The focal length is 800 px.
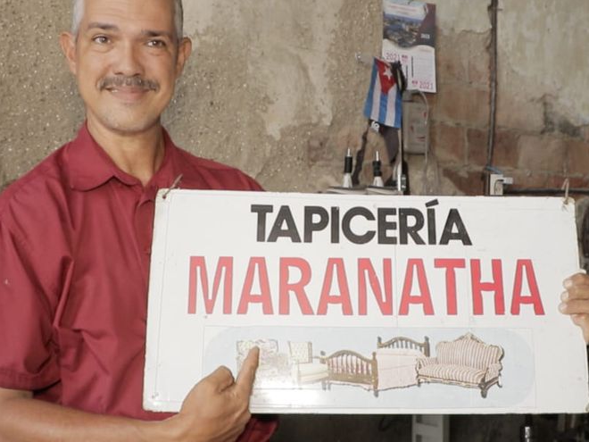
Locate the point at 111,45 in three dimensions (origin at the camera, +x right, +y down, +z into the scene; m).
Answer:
(-0.33, -0.32, 1.46)

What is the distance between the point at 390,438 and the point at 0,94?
1842 mm

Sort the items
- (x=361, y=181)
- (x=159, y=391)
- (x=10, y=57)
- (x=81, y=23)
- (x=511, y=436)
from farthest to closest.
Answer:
1. (x=511, y=436)
2. (x=361, y=181)
3. (x=10, y=57)
4. (x=81, y=23)
5. (x=159, y=391)

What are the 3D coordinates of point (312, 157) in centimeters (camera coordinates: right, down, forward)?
(6, -22, 273)

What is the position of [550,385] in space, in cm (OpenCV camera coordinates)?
(43, 27, 131)

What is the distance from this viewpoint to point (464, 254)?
137 centimetres

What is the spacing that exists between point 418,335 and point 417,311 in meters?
0.04

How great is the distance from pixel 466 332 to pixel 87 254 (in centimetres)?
65

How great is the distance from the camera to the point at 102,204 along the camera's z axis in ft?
4.69

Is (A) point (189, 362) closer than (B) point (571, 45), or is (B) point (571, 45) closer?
(A) point (189, 362)

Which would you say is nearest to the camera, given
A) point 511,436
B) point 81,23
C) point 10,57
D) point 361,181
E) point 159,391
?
point 159,391

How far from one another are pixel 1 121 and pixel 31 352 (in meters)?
0.93

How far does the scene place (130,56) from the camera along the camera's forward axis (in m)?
1.45

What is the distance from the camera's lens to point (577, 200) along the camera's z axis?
12.1ft

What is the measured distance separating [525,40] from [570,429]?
1791 millimetres

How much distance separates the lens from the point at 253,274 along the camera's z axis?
52.0 inches

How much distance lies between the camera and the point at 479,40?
3.26 metres

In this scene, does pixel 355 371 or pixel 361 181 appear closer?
pixel 355 371

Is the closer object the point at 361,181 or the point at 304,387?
the point at 304,387

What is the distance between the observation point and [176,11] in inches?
59.6

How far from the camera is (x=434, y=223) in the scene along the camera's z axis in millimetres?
1384

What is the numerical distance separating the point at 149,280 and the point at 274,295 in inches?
8.2

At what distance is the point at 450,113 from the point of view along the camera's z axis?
3.13 m
